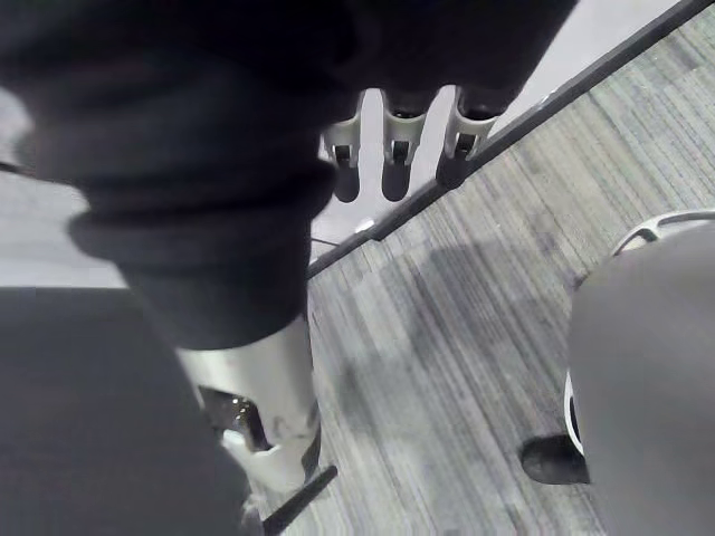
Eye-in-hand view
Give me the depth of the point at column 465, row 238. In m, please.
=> 0.606 metres
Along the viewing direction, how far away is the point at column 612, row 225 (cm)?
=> 49.7 centimetres
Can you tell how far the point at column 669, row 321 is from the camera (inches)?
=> 5.2 inches
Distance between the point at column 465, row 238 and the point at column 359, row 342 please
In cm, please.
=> 29.8 centimetres
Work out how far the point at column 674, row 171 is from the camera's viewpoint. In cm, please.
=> 46.2 centimetres
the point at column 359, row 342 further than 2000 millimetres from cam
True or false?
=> false
